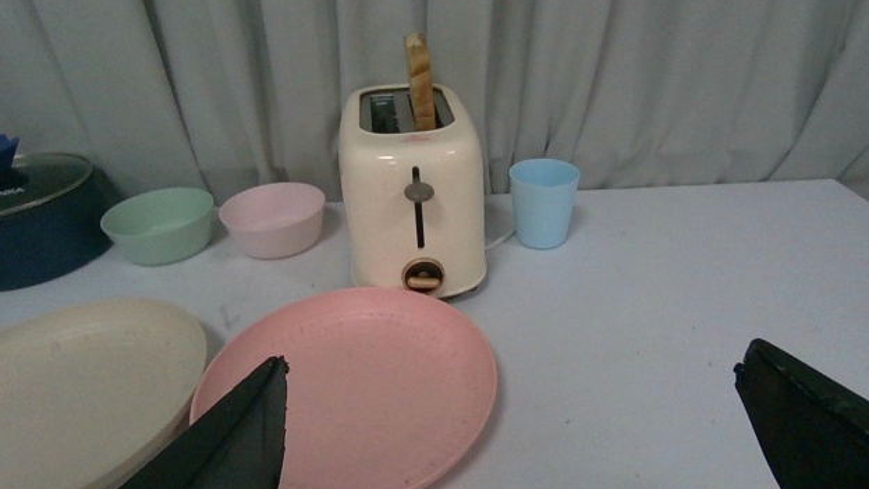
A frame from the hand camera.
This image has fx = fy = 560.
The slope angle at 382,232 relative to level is 90 deg.
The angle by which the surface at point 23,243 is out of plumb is 6 deg.
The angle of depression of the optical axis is 31 deg.
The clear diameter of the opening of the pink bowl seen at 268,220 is 0.111m.
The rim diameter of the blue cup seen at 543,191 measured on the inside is 0.080m.
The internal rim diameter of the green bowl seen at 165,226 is 0.114m.
